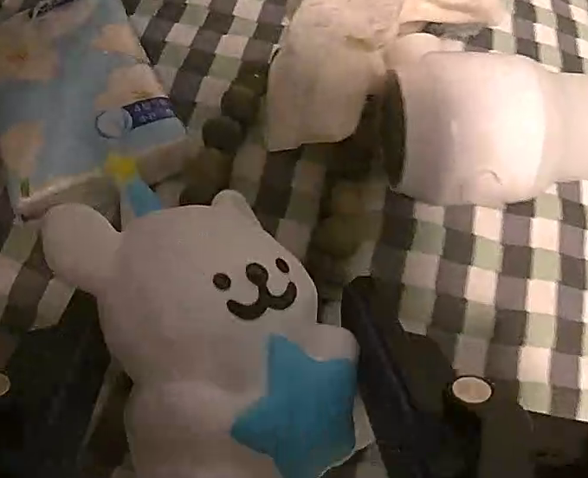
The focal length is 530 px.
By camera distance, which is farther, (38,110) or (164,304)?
(38,110)

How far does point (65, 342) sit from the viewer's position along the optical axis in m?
0.09

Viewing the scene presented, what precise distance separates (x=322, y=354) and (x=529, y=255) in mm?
83

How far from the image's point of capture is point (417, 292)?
0.476 ft

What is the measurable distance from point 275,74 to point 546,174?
7.8cm

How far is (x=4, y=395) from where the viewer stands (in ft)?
0.23

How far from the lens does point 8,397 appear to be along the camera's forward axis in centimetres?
7.1

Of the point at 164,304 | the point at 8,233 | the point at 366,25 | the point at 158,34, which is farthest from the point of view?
the point at 158,34

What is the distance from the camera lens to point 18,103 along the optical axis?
137mm

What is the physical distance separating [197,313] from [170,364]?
0.01 m

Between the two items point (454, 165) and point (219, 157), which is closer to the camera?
point (454, 165)

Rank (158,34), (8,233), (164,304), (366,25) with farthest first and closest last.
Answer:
(158,34) > (8,233) > (366,25) > (164,304)

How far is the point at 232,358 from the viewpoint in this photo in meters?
0.09

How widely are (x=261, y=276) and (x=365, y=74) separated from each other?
2.36 inches

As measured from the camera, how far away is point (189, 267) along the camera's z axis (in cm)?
9.4

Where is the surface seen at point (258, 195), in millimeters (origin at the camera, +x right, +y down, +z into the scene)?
(-10, -13, 154)

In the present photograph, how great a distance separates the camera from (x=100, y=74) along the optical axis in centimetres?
14.2

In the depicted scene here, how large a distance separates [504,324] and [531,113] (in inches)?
2.25

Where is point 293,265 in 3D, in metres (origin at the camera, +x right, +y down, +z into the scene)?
(0.000, 0.005, 0.107)

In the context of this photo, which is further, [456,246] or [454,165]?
[456,246]

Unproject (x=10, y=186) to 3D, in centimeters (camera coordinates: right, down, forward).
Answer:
(-7.5, -1.2, 12.9)

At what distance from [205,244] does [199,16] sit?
11.4 centimetres

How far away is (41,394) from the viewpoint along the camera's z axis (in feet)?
0.24
